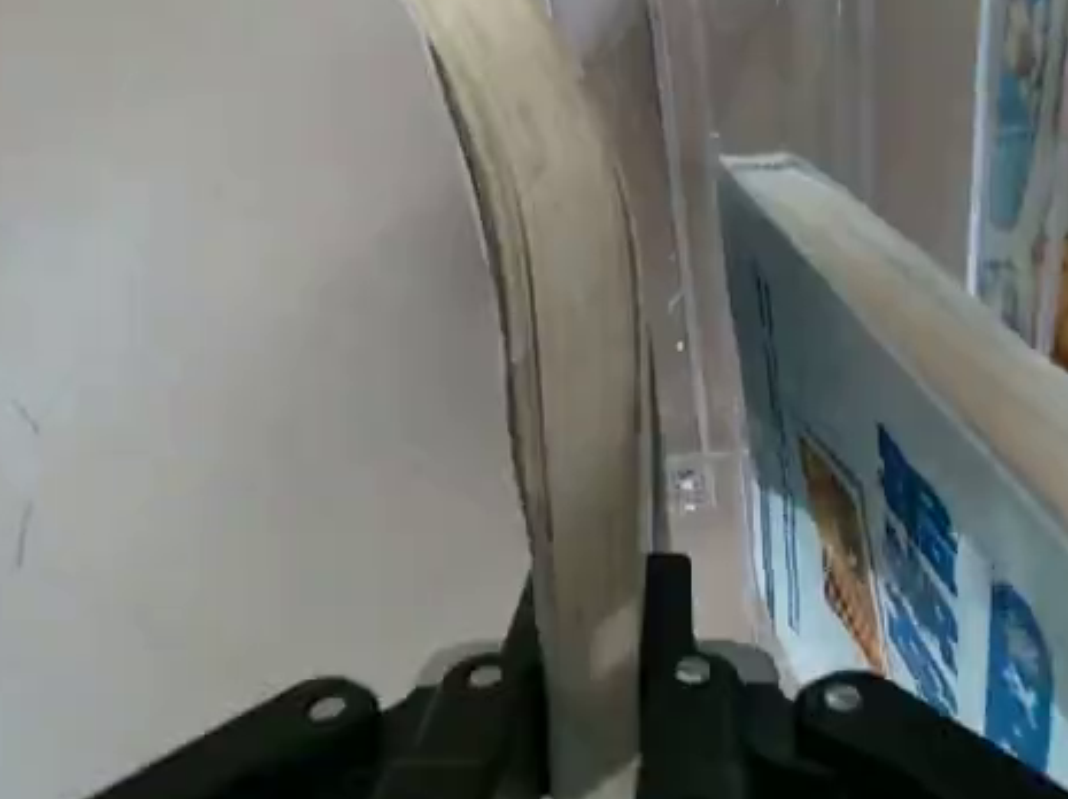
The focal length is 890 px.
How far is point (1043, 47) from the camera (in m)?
0.143
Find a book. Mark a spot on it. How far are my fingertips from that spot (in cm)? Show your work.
Where the fingertips would meet: at (618, 591), depth ≈ 15.6 cm
Book: at (534, 138), depth ≈ 11.2 cm
Forward = object depth − fingertip depth = 11.2 − 15.6 = -4.4 cm
Right of the fingertips ≈ -0.8 cm
Down from the fingertips ≈ -7.2 cm
Straight-line distance = √(forward² + right² + down²) = √((-4.4)² + (-0.8)² + (-7.2)²) = 8.5 cm
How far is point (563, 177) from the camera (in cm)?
11.4
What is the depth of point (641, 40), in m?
0.317
